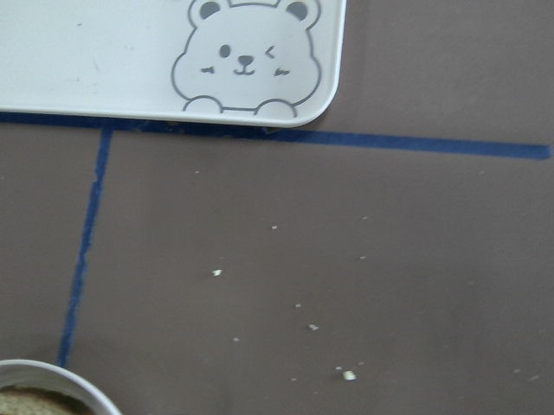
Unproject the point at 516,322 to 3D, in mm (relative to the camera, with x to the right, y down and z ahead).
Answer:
(154, 75, 258)

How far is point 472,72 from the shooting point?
0.926 feet

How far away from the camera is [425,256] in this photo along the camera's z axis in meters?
0.271

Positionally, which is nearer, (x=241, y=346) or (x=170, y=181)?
(x=241, y=346)

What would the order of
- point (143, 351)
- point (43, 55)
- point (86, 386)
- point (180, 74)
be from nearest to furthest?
point (86, 386)
point (143, 351)
point (180, 74)
point (43, 55)

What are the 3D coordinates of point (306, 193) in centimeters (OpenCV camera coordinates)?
(2.1, -0.9, 28.9)

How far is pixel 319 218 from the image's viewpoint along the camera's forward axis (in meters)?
0.285

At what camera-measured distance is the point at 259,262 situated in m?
0.287

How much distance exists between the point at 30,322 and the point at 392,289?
0.892ft

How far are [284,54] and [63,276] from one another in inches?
9.43

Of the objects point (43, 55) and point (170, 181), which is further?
point (43, 55)

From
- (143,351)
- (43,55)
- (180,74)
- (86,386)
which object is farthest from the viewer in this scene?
(43,55)

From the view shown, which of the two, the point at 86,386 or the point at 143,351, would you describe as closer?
the point at 86,386

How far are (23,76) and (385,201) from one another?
1.025ft

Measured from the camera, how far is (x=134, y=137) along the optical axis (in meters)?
0.315

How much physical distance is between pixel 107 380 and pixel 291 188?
0.193m

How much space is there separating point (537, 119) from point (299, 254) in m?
0.187

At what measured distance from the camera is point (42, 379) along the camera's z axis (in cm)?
27.7

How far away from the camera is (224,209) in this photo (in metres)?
0.296

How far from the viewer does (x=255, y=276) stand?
28.6cm

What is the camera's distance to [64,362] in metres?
0.298

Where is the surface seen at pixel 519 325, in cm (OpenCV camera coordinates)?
(15.6, 7.7, 25.7)

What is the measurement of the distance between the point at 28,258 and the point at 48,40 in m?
0.184
